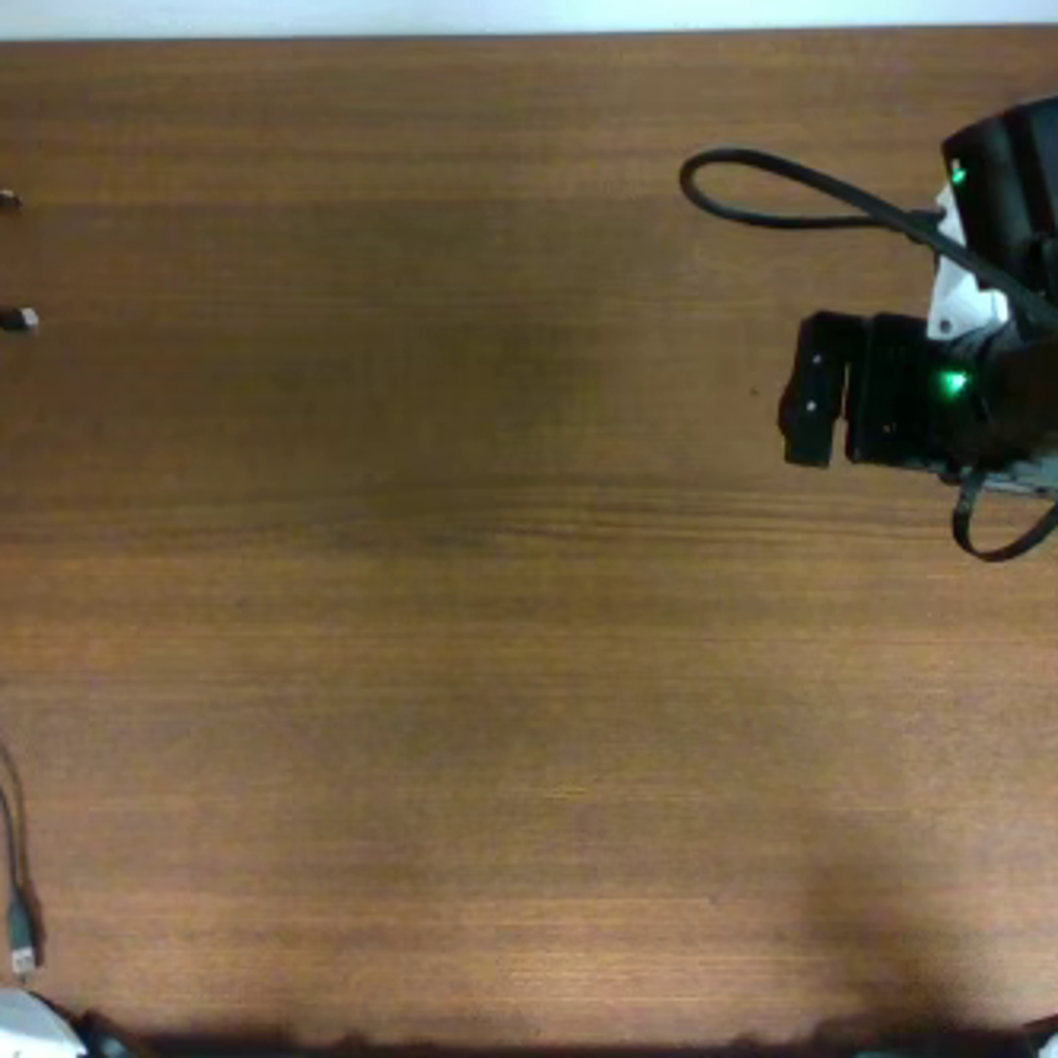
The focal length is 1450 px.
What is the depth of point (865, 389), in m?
0.612
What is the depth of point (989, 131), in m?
0.522
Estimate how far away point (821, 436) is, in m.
0.636
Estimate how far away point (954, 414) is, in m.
0.583
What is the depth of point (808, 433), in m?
0.635
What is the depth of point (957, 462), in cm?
61.3
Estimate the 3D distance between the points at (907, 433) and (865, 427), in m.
0.019
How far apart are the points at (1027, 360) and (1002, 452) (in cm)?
10.1
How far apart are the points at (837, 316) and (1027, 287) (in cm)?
11.4
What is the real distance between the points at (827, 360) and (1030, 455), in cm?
9.8
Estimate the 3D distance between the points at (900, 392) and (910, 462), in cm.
3.0
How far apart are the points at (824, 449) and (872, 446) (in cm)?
2.9
